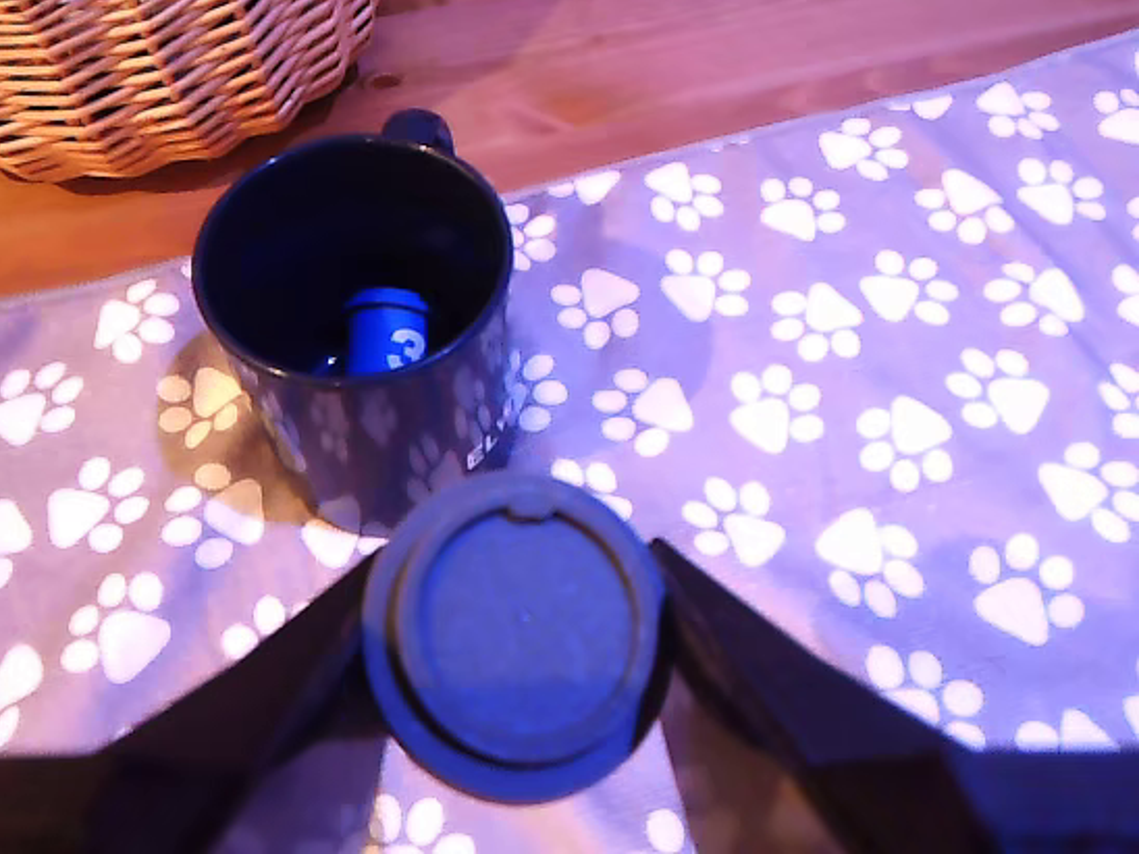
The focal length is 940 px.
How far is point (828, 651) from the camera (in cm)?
26.9
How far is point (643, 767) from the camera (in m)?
0.256
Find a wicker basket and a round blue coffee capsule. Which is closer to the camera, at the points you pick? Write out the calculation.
Wicker basket: at (98, 3), depth ≈ 29.7 cm
Round blue coffee capsule: at (510, 620), depth ≈ 10.3 cm
Depths: 10.3 < 29.7
Closer to the camera: round blue coffee capsule
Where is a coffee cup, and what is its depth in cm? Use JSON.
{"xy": [354, 429], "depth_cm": 23.7}
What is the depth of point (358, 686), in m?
0.101
